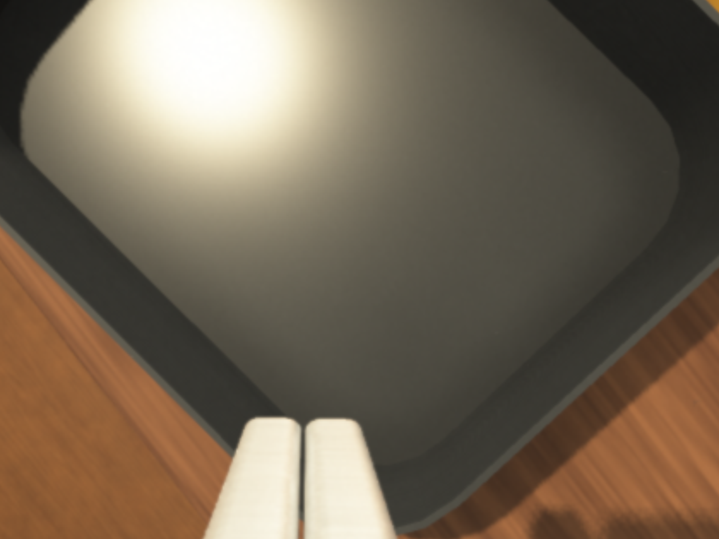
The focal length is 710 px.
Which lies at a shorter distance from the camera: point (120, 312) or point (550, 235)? point (120, 312)
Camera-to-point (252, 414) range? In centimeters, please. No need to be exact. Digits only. 30
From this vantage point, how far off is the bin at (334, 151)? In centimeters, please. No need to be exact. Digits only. 33
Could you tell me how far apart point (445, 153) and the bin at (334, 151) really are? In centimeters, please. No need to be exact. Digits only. 5
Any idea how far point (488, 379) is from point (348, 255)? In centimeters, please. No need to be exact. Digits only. 9
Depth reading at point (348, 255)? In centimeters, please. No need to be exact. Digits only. 33
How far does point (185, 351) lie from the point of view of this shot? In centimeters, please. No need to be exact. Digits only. 30
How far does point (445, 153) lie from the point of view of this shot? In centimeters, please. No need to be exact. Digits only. 33
